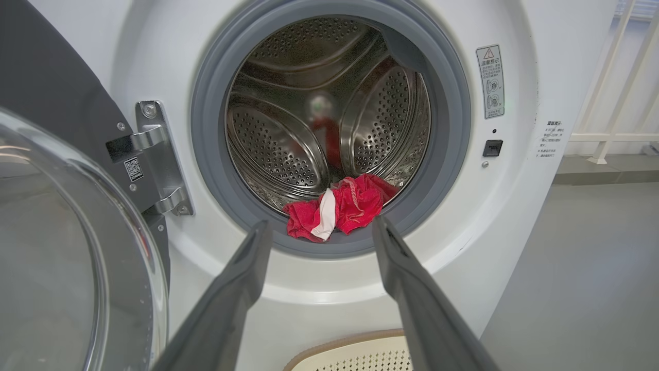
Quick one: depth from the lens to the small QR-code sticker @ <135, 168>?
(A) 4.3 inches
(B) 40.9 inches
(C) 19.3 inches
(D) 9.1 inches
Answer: D
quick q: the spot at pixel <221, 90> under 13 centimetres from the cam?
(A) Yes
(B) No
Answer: B
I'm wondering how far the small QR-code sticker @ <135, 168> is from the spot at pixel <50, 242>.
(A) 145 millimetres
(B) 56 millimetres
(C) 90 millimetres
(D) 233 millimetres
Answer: C
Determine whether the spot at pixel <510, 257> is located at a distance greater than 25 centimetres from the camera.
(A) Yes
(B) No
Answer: A
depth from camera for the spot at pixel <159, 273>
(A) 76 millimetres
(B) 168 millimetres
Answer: B
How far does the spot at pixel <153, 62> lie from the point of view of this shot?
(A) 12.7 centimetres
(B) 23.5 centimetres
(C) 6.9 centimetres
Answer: B
